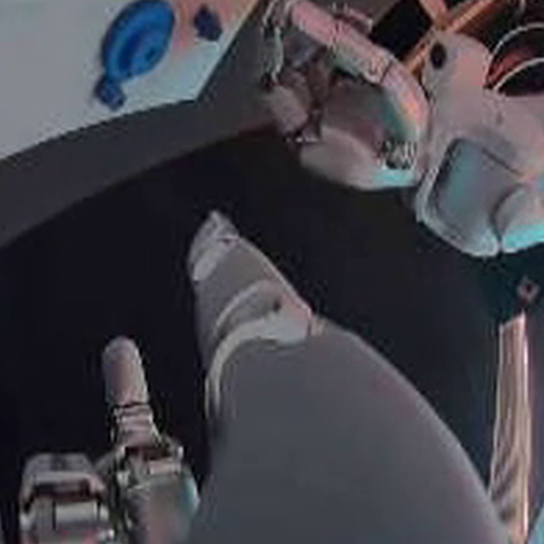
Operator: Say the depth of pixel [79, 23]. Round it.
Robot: 0.22 meters.
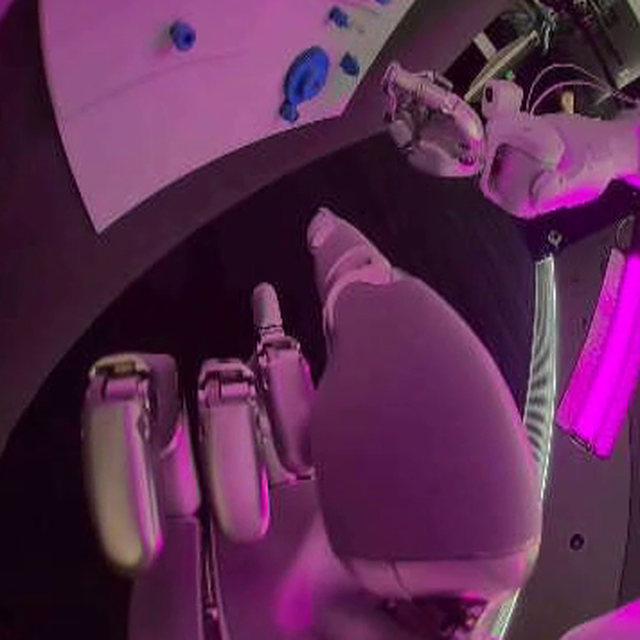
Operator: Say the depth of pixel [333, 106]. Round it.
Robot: 0.34 meters.
